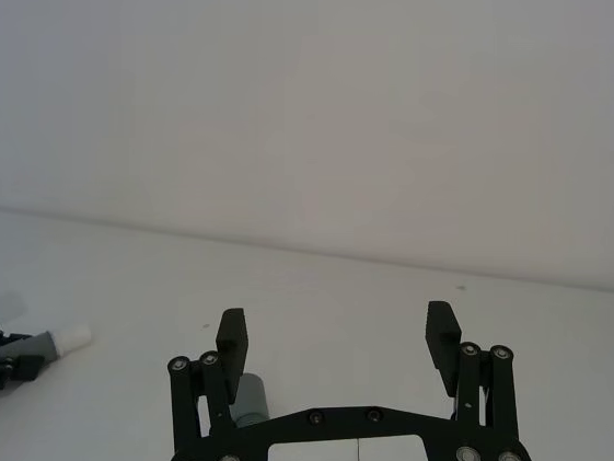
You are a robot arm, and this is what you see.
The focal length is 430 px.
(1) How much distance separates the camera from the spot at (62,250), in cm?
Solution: Around 52 cm.
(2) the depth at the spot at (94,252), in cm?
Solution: Around 52 cm.
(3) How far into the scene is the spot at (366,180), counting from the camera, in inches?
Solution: Around 19 in.
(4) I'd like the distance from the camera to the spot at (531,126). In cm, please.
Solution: Around 43 cm.
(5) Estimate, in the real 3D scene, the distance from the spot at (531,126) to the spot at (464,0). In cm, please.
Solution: Around 14 cm.
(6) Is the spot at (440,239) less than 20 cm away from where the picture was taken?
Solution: Nope.
